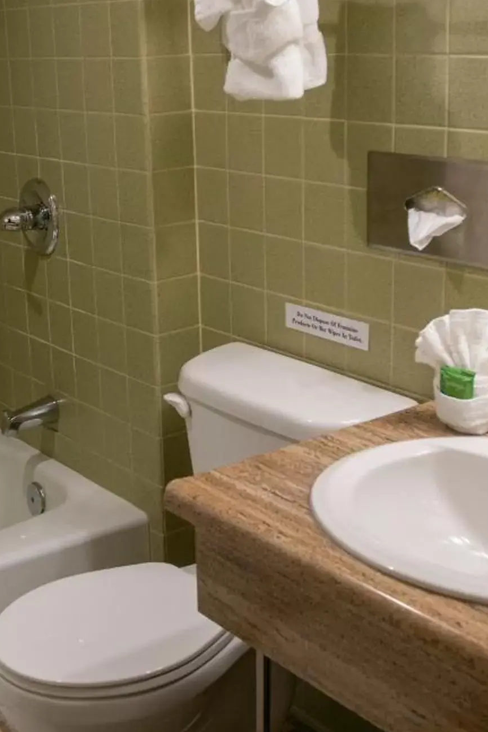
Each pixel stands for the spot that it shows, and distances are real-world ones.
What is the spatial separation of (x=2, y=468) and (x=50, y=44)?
42.3 inches

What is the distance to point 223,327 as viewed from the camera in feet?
7.93

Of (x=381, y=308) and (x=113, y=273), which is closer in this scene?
(x=381, y=308)

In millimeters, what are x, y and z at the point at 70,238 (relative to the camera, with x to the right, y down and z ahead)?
(-387, -286, 2599)

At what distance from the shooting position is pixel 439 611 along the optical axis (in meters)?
1.28

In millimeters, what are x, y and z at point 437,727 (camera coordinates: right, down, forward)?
(205, 387, 1301)

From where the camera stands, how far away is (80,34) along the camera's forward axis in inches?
94.2

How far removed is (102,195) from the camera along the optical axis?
2.46 metres

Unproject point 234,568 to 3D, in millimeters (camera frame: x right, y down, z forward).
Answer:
(-13, 264, 1551)

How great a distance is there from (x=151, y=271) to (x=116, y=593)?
2.17 feet

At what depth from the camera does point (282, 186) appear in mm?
2188

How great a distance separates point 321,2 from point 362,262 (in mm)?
448

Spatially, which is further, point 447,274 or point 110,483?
point 110,483

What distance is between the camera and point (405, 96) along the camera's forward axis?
1.90 m

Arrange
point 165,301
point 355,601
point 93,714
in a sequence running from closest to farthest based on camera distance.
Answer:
point 355,601 < point 93,714 < point 165,301

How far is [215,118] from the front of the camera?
7.54 ft

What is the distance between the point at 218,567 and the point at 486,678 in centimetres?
46

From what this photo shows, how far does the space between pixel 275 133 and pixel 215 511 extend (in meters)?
0.89

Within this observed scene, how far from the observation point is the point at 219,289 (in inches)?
94.4

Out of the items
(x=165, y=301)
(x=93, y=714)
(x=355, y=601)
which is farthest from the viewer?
(x=165, y=301)

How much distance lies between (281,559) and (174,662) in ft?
1.73

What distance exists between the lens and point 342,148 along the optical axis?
2.05 meters
